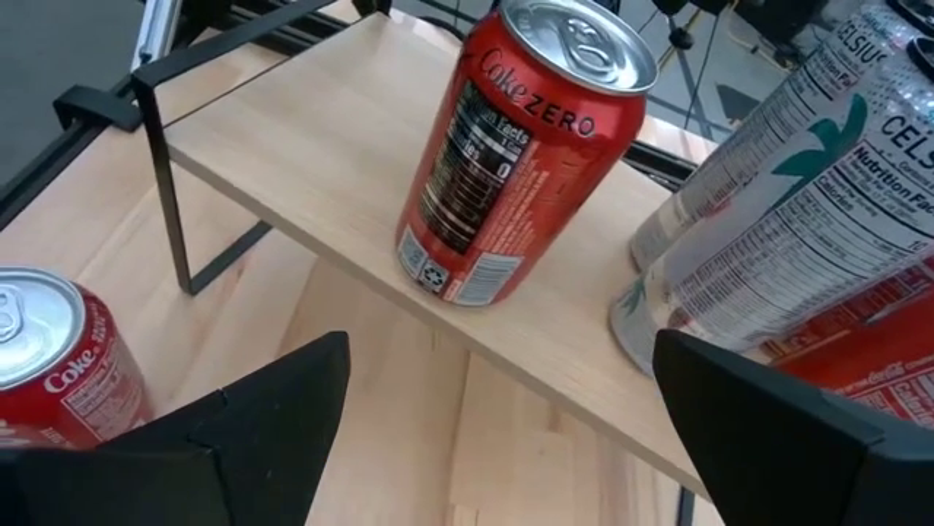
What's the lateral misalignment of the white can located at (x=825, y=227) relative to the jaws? 10.9 cm right
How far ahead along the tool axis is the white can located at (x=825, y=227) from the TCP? 5.4 cm
